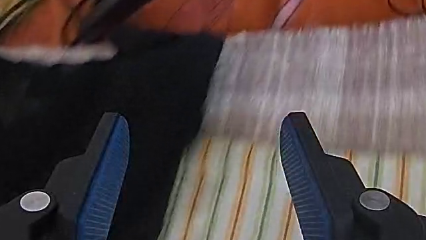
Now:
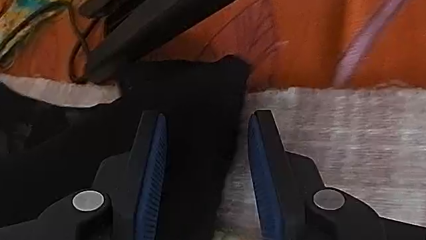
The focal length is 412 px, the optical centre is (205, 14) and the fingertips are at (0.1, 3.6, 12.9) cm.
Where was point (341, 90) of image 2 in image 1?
[277, 30]
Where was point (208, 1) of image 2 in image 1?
out of view
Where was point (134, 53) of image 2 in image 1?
[121, 14]
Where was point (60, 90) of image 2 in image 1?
[54, 54]
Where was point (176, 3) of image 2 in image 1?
out of view
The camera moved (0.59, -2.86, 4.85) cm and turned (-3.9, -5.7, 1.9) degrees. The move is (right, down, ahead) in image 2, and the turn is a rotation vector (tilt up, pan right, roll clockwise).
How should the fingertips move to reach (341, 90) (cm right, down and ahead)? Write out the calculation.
Match in image 1: (277, 30)
Lens distortion: small
With the camera's turn undone = (277, 30) rotated by (3.9, 5.7, -1.9) degrees = (320, -1)
Parallax in y = -1 - 90 = -91 px
Pixels from centre = -1 - 14 = -15 px
Depth = (focal length · move down - pixels from centre · move ahead) / parallax = (412 · (-2.86) - (-15) · 4.85) / (-91) = (-1178.32 - (-72.75)) / (-91) = -1105.57 / (-91) = 12.1 cm
Right of the camera ≈ 4.3 cm
Down from the camera ≈ 2.4 cm
Offset = (right, down, depth) - fingertips = (4.3, 2.4, 12.1) - (0.1, 3.6, 12.9) = (4.2, -1.2, -0.8) cm
Between the fingers? maybe
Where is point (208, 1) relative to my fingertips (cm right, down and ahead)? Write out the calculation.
Match in image 1: out of view, so can't triangulate
Depth ≈ 12.8 cm
Right of the camera = (x - centre x) · depth / focal length = (208 - 205) · 12.8 / 412 = 0.1 cm
Down from the camera = (y - centre y) · depth / focal length = (1 - 14) · 12.8 / 412 = -0.4 cm
Offset = (right, down, depth) - fingertips = (0.1, -0.4, 12.8) - (0.1, 3.6, 12.9) = (0.0, -4.0, -0.1) cm
Between the fingers? no
